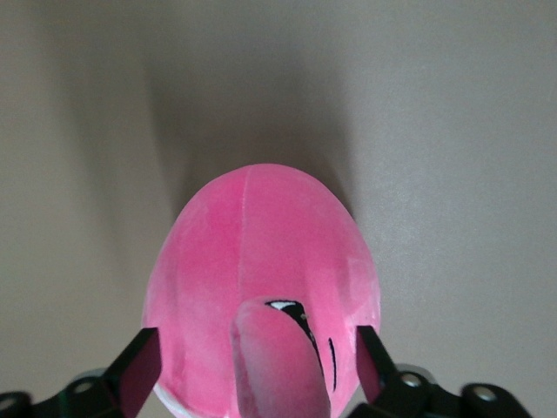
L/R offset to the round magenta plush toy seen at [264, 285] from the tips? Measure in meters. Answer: The horizontal offset in the image from the tool tip to the round magenta plush toy seen at [264, 285] is 0.003 m right.
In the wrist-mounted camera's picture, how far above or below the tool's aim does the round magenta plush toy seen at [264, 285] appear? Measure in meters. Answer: In end-effector coordinates, the vertical delta from the gripper's pointing axis to the round magenta plush toy seen at [264, 285] is 0.026 m up.
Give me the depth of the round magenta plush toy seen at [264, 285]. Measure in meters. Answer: The distance between the lens and the round magenta plush toy seen at [264, 285] is 0.156 m.
